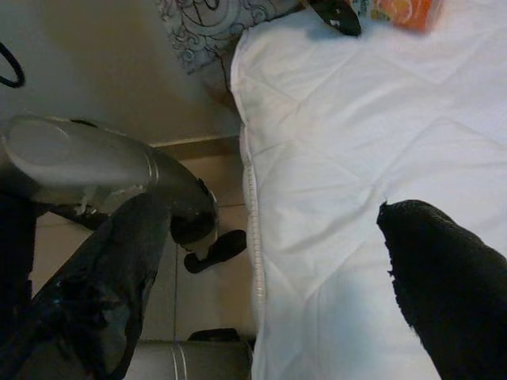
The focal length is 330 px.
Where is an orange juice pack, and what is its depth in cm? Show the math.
Location: (416, 15)
Edge pixels: (360, 15), (436, 15)
Size in the image = 436 - 360 = 76 px
Real size ≈ 6.9 cm
Depth = focal length × real size / size in the image = 330 × 6.9 / 76 = 30.0 cm
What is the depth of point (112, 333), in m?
0.063
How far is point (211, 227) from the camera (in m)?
0.561
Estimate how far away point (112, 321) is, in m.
0.064
